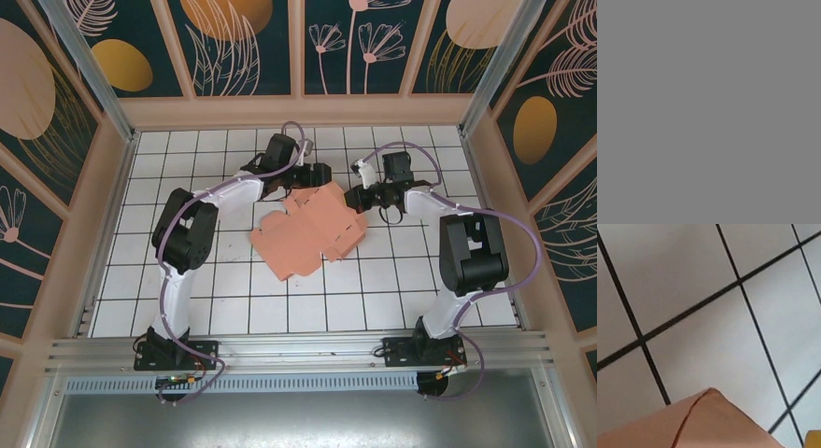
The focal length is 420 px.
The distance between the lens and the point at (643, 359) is 220 mm.
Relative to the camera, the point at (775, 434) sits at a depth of 298 mm.
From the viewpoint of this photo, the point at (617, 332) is 209 mm away.
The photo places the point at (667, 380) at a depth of 231 mm.
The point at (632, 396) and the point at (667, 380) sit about 26 mm from each other.
